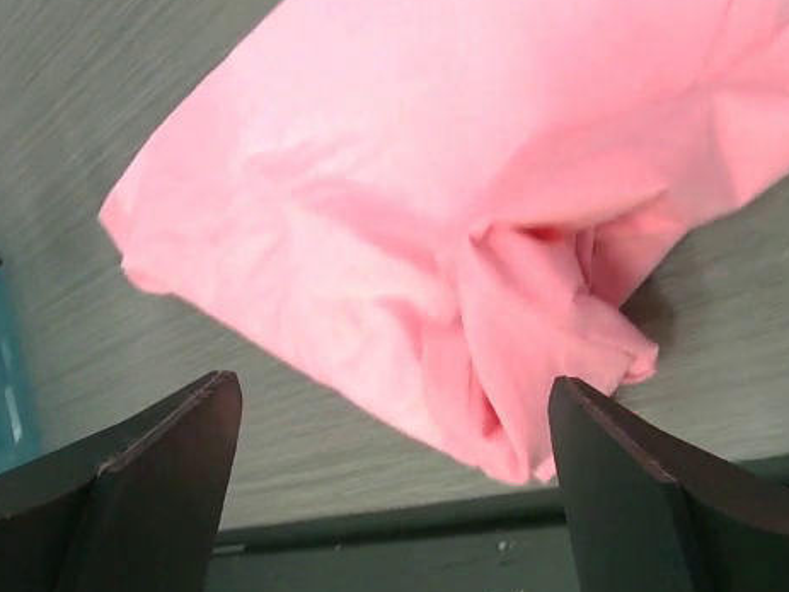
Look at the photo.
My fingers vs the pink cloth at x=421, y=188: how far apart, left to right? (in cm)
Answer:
Right by 1.2cm.
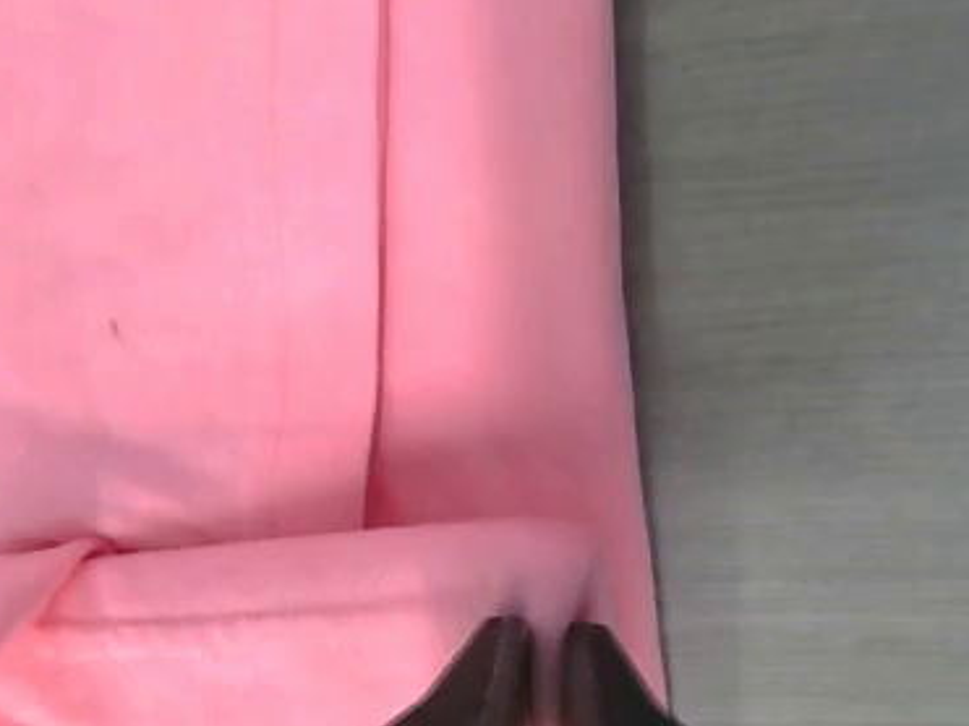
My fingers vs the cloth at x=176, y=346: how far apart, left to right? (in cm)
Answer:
Left by 6.4cm.
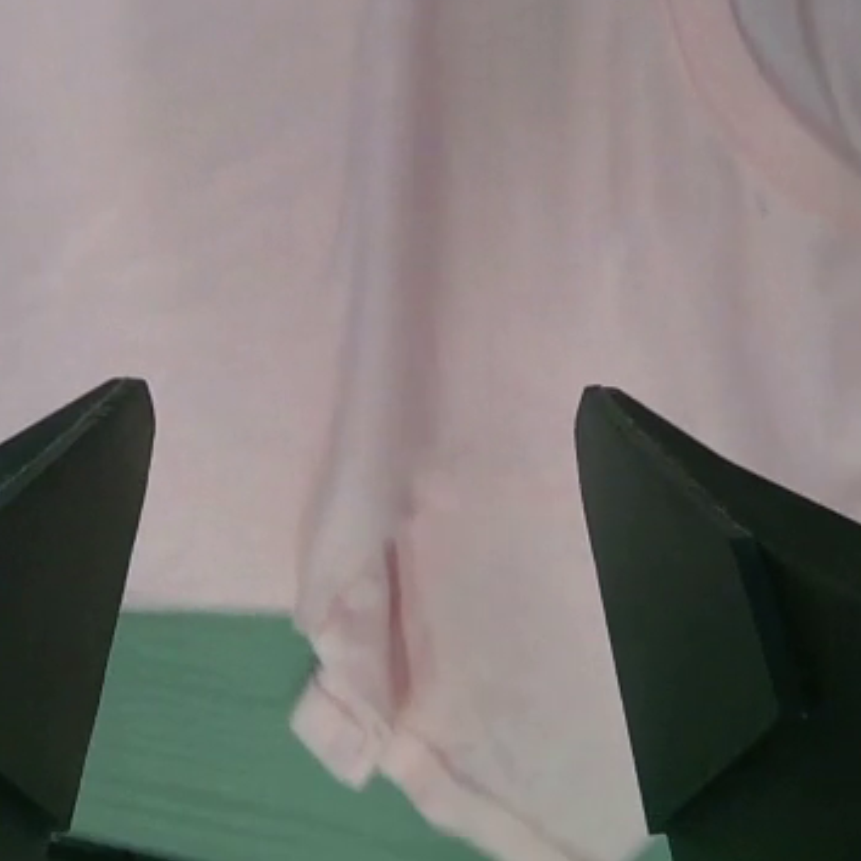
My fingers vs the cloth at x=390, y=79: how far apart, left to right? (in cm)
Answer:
Right by 0.6cm.
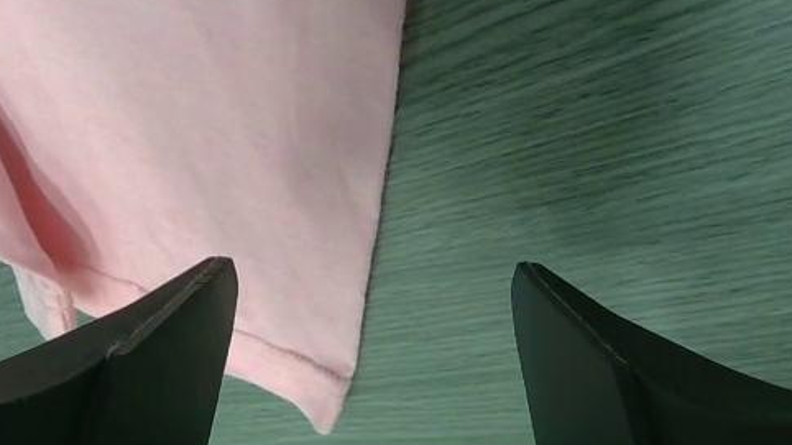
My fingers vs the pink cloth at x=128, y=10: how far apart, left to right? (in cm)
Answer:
Left by 6.3cm.
